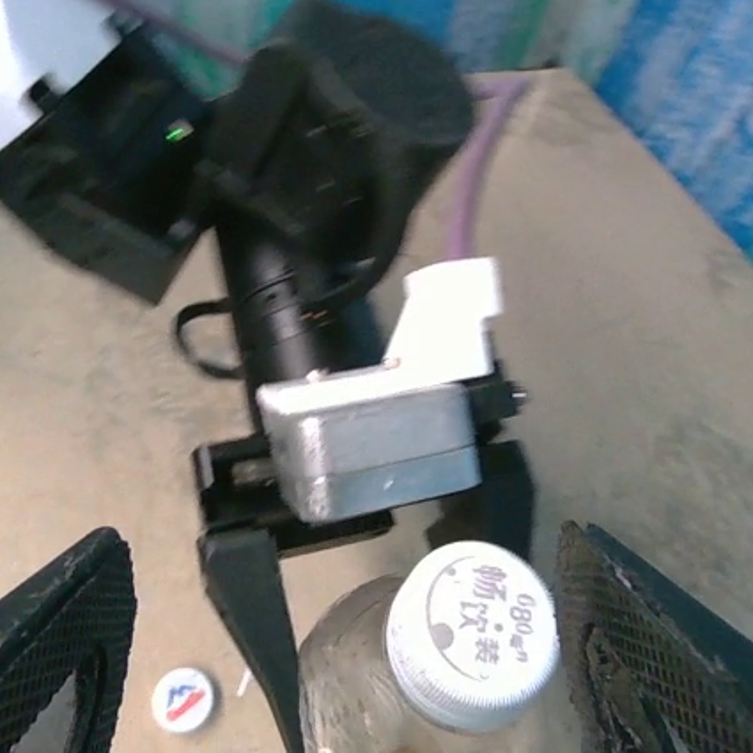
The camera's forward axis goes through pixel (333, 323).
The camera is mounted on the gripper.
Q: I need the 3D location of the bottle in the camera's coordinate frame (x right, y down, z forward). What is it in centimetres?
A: (1.7, 5.9, 12.0)
